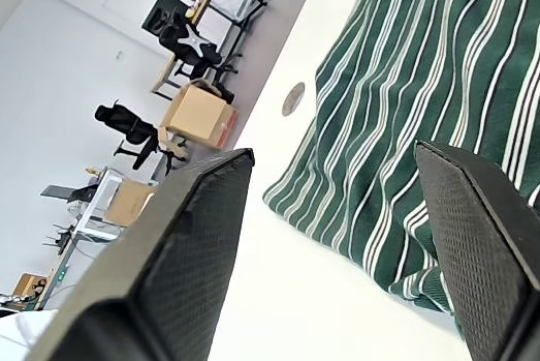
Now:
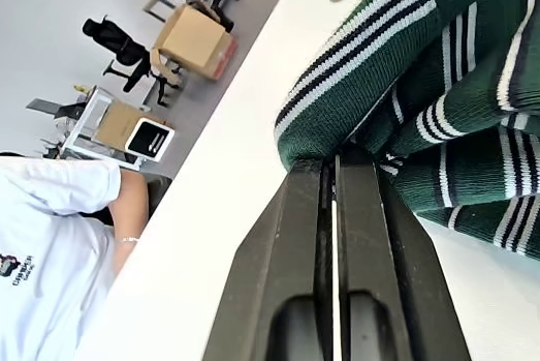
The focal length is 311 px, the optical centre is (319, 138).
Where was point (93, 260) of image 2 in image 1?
hidden
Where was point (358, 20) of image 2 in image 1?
moved
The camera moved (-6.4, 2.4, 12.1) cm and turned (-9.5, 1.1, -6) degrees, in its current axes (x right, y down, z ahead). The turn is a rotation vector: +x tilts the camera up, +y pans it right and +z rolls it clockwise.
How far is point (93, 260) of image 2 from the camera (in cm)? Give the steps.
Match in image 1: hidden, so can't triangulate
Depth ≈ 71.9 cm
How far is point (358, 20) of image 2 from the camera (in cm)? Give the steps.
Match in image 1: it moved, so can't triangulate
Depth ≈ 8.0 cm
